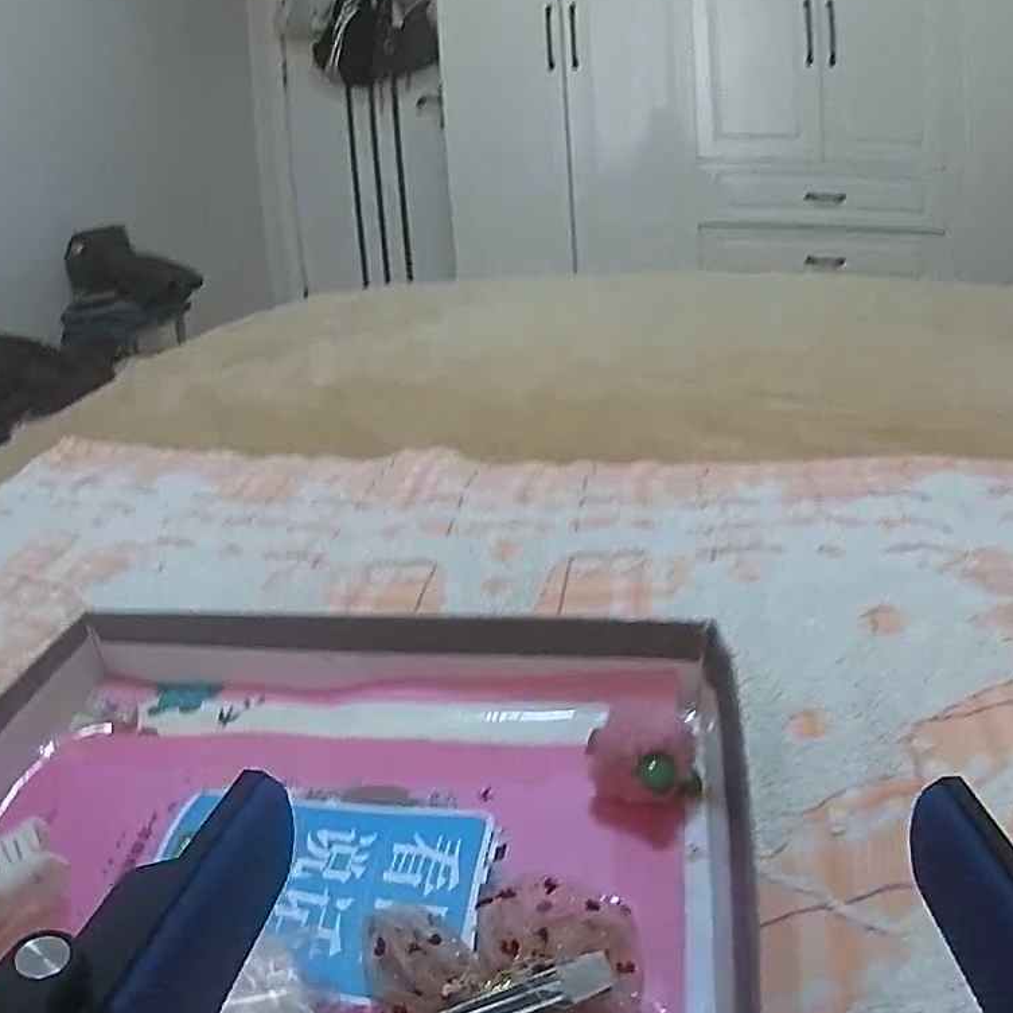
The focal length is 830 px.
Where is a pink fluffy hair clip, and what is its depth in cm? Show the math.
Location: (643, 756)
Opposite edges: (589, 759), (695, 746)
Apparent size = sqrt((695 - 589)**2 + (759 - 746)**2) = 107 px
Actual size ~ 3.7 cm
Distance = focal length * actual size / apparent size = 830 * 3.7 / 107 = 28.7 cm
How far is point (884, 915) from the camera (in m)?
0.229
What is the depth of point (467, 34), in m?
2.211
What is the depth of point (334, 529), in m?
0.503
